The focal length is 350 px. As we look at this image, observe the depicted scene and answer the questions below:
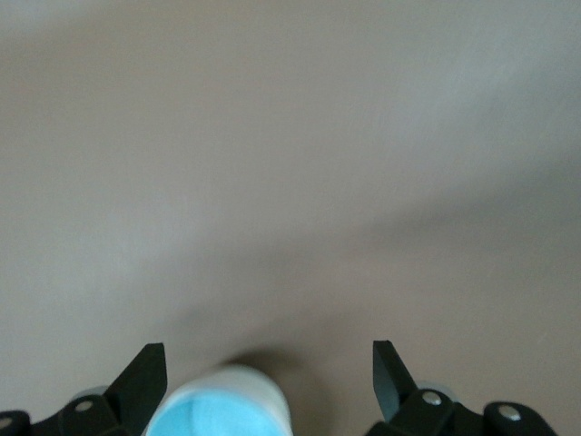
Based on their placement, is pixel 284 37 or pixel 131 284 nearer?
pixel 284 37

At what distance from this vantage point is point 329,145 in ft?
0.93

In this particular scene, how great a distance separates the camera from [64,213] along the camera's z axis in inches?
12.44

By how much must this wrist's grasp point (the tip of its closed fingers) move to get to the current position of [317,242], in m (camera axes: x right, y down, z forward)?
(0.031, -0.041, 0.129)

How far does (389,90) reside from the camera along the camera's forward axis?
273mm

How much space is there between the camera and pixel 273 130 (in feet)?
0.95

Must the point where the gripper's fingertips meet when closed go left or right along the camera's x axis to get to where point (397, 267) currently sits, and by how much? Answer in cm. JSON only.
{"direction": "right", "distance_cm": 9.6}

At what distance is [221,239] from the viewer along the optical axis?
0.995 feet

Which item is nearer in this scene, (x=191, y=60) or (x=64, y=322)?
(x=191, y=60)

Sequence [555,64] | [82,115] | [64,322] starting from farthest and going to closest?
[64,322]
[82,115]
[555,64]

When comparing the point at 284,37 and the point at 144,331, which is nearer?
the point at 284,37

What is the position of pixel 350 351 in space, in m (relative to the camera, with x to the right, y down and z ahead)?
(0.049, 0.112, 0.298)

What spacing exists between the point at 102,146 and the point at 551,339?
1.327 feet

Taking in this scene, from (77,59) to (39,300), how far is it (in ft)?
0.73

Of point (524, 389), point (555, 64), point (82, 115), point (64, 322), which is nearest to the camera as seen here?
point (555, 64)

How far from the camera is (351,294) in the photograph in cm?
29.3

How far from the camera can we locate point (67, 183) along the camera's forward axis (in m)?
0.31

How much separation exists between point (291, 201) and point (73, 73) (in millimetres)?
219

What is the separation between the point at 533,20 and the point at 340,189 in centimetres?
18.5

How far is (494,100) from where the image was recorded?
0.866ft

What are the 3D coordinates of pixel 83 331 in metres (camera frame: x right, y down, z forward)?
(-0.196, 0.105, 0.325)

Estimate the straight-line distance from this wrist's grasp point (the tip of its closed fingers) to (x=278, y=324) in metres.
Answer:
0.14

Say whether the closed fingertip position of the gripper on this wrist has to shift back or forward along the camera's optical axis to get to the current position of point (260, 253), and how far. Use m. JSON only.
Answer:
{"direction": "forward", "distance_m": 0.137}

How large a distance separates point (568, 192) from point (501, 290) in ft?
0.29

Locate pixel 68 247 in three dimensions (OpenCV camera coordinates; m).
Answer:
(-0.205, 0.026, 0.319)

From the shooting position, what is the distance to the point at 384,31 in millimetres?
269

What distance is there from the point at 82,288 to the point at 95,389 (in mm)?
94
